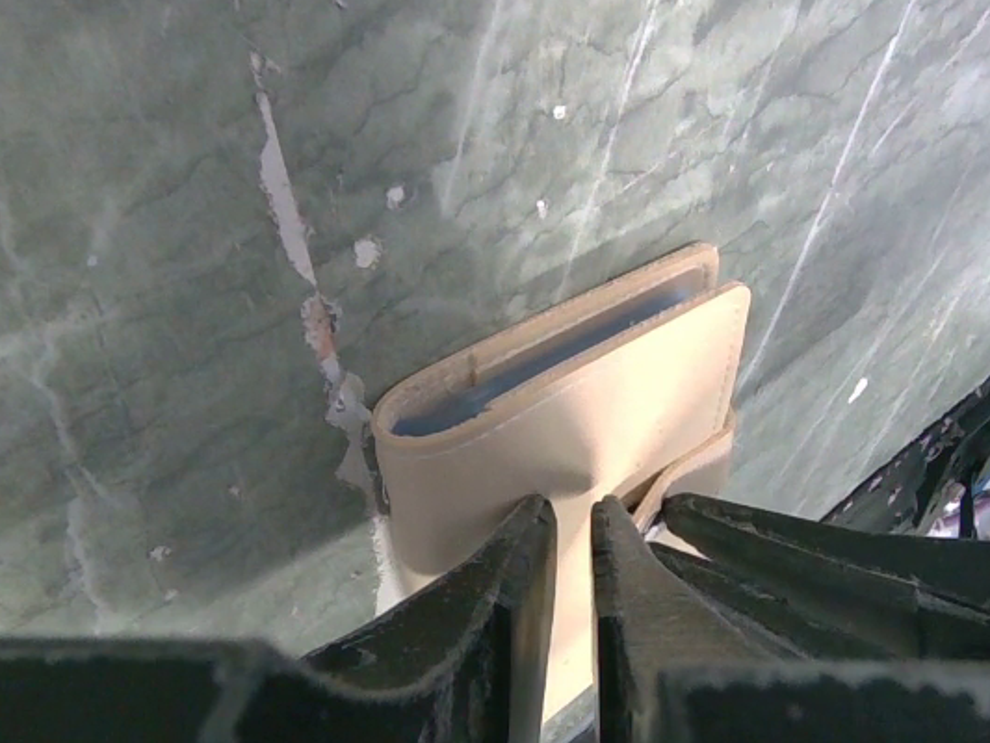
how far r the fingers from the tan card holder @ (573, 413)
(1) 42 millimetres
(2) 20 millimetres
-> 2
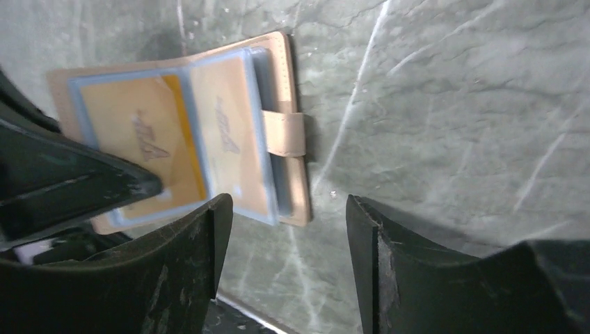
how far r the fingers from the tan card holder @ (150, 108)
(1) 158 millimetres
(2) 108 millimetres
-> 2
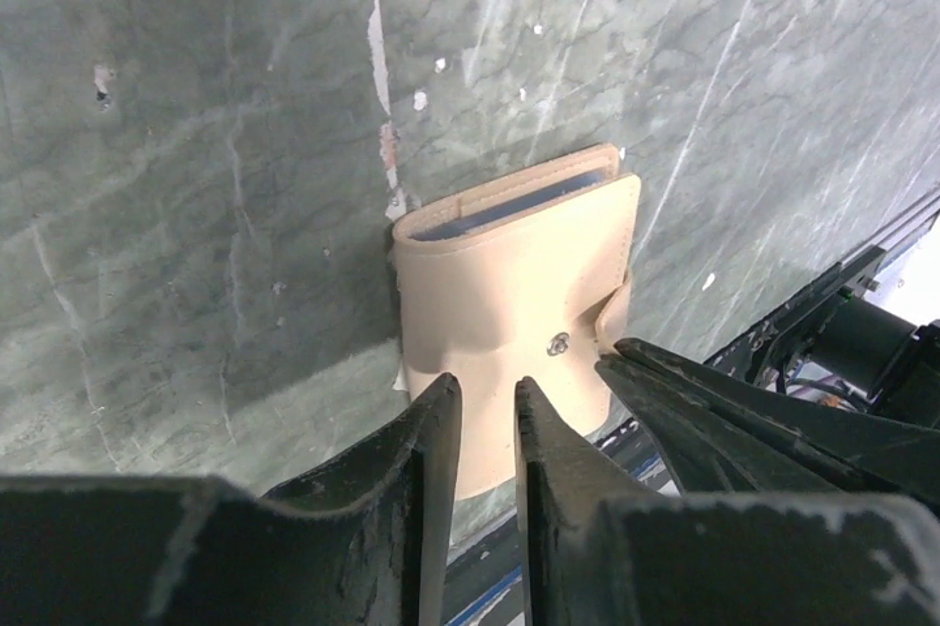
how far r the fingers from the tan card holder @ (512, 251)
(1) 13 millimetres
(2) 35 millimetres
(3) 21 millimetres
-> 2
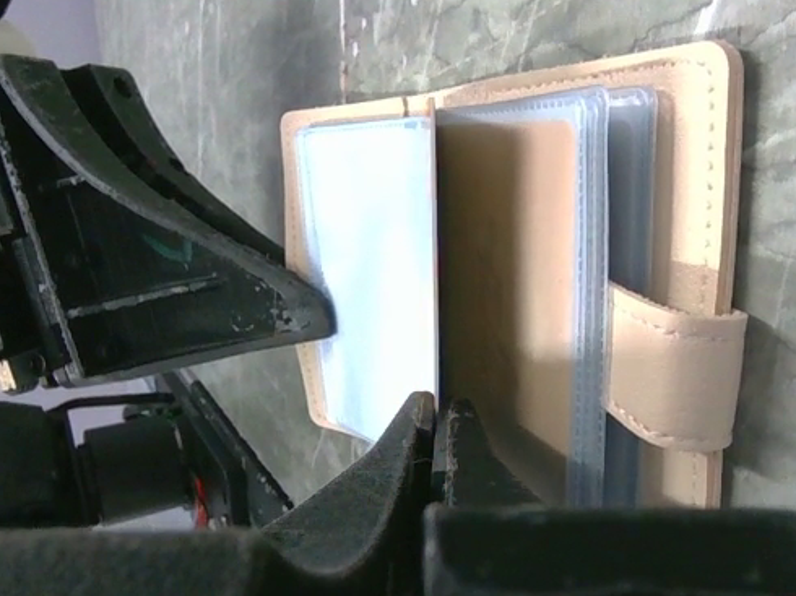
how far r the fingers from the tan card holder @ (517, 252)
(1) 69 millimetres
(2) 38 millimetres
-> 2
